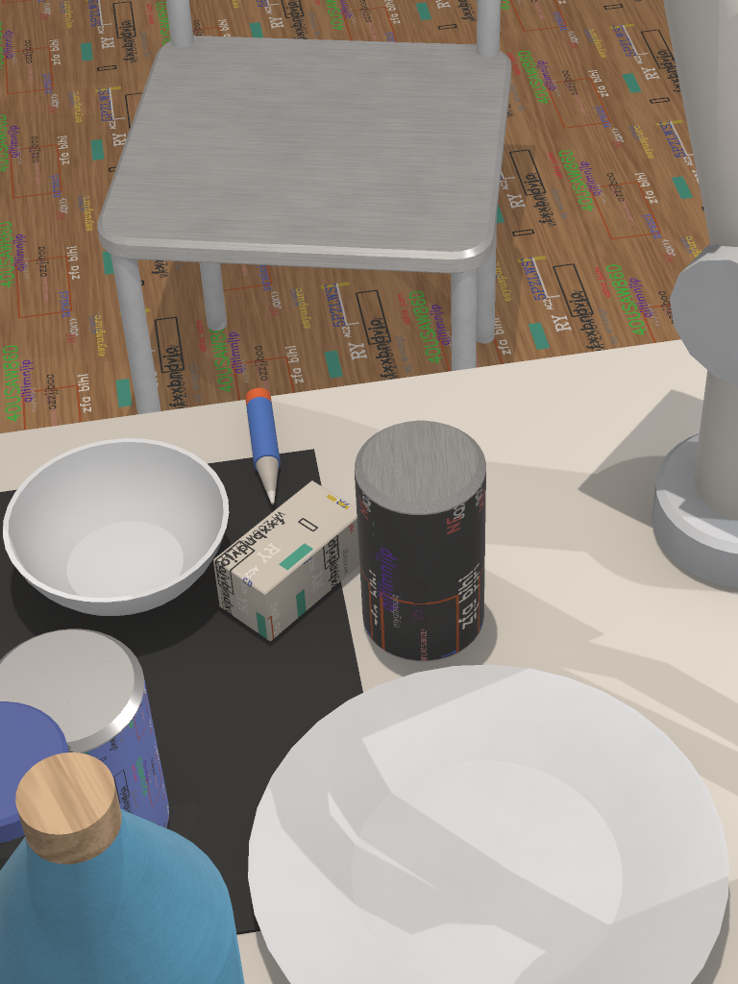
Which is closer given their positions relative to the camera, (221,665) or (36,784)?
(36,784)

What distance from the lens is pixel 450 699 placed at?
0.948 m

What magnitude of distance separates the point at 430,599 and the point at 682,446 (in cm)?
19.4

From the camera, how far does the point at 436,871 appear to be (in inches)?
35.06

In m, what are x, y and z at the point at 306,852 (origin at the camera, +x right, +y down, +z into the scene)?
(-0.030, 0.174, 0.891)

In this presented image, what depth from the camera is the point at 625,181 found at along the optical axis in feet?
9.284

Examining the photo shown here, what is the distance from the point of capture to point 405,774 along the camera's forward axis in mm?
929

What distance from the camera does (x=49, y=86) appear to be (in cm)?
306.7

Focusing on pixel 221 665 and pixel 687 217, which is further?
pixel 687 217

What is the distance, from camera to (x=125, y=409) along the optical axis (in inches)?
98.76

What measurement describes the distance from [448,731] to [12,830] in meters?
0.268

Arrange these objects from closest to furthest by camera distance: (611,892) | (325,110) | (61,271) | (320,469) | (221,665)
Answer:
(611,892) < (221,665) < (320,469) < (325,110) < (61,271)

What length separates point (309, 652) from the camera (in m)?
0.993

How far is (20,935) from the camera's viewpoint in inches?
22.83

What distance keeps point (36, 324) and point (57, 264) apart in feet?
0.444

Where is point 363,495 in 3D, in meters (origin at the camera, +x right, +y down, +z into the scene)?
(-0.003, 0.002, 0.916)

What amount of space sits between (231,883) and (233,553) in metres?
0.185
